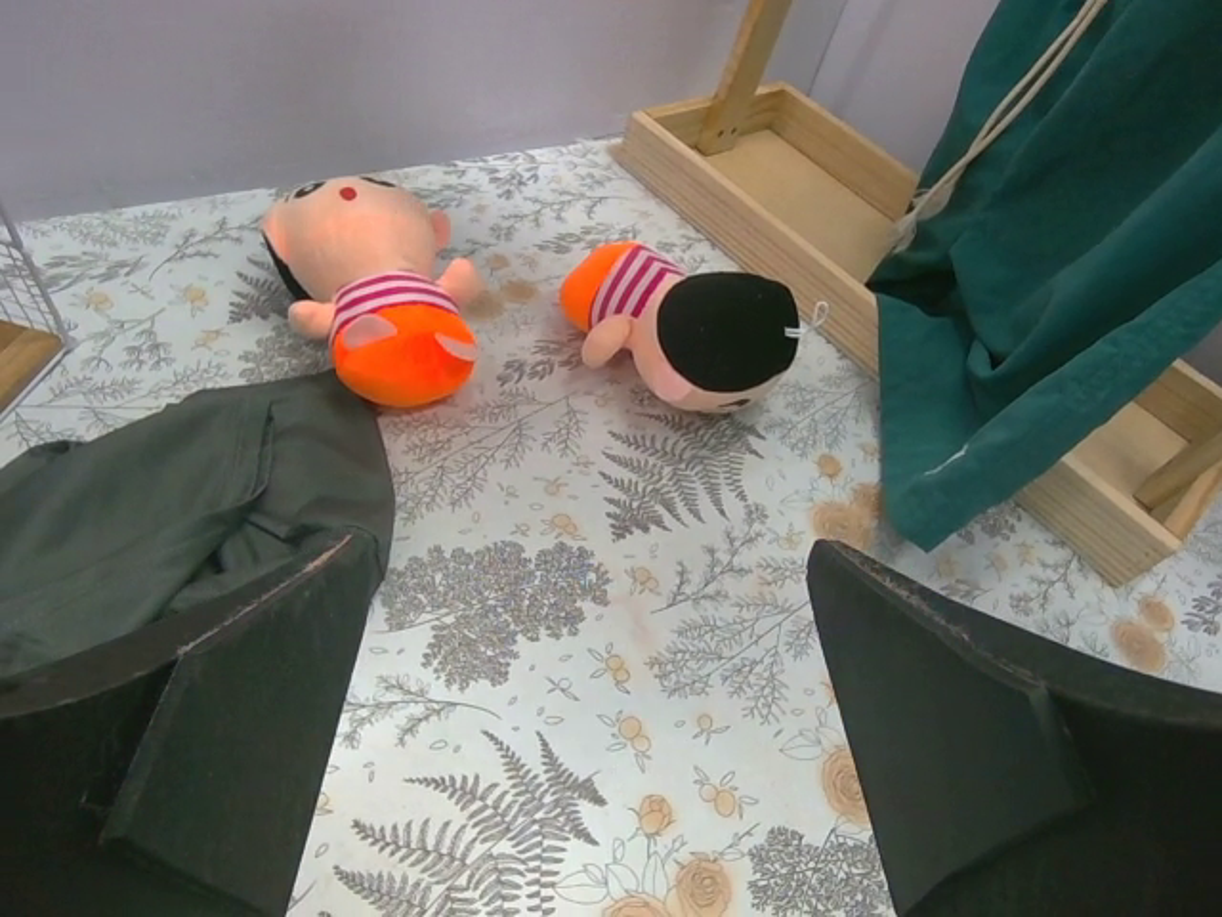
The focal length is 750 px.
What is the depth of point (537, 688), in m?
0.399
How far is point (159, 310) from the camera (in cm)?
49.9
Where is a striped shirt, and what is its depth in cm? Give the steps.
Location: (396, 287)
Endpoints: (336, 312), (440, 288)
Apparent size = √((440 − 336)² + (312 − 288)²) = 107 px
Real size ≈ 6.5 cm
Depth = focal length × real size ÷ apparent size = 750 × 6.5 ÷ 107 = 45.6 cm
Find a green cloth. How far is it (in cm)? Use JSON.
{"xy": [1062, 277], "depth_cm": 45.1}
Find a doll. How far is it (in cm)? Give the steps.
Location: (354, 243)
Endpoints: (347, 178), (417, 406)
Apparent size = √((417 − 347)² + (406 − 178)²) = 239 px
Real size ≈ 15.1 cm
Depth = focal length × real size ÷ apparent size = 750 × 15.1 ÷ 239 = 47.4 cm
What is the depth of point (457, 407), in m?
0.504
